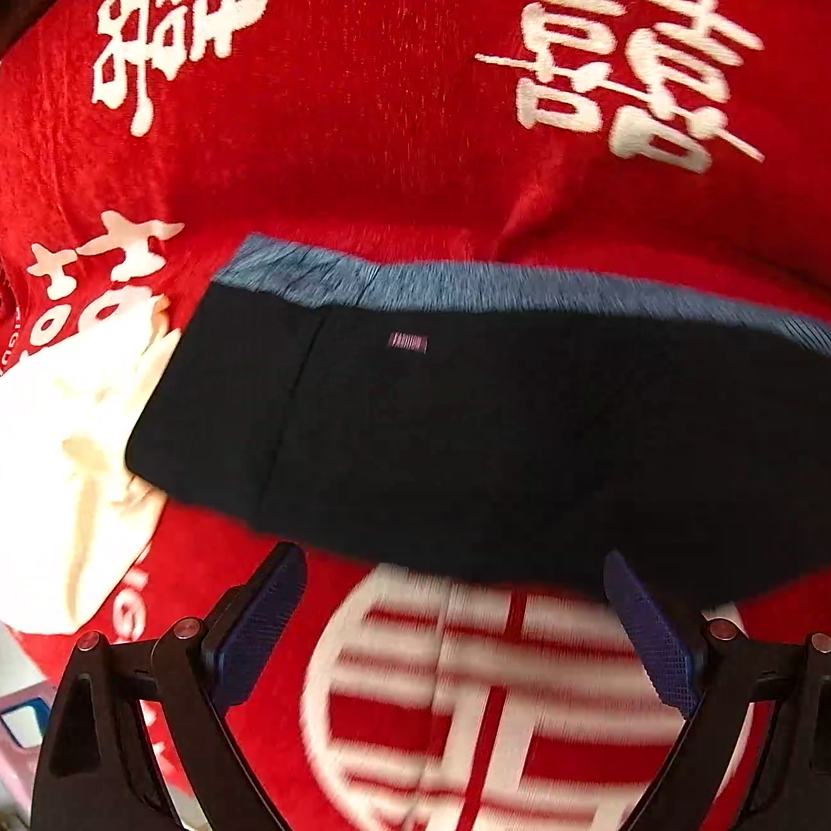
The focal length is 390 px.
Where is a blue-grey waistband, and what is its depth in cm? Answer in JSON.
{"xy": [515, 282], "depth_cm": 23.2}
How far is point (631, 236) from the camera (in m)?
0.232
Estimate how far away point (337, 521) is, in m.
0.197
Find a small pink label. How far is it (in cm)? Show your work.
Location: (408, 342)
Edge pixels: (388, 338), (427, 345)
Size in the image = sqrt((427 - 388)**2 + (345 - 338)**2) = 40 px
True size ~ 2.3 cm
Depth = focal length * true size / size in the image = 390 * 2.3 / 40 = 22.4 cm
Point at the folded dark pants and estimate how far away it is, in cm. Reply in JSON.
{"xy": [515, 435], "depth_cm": 21.4}
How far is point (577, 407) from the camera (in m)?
0.215
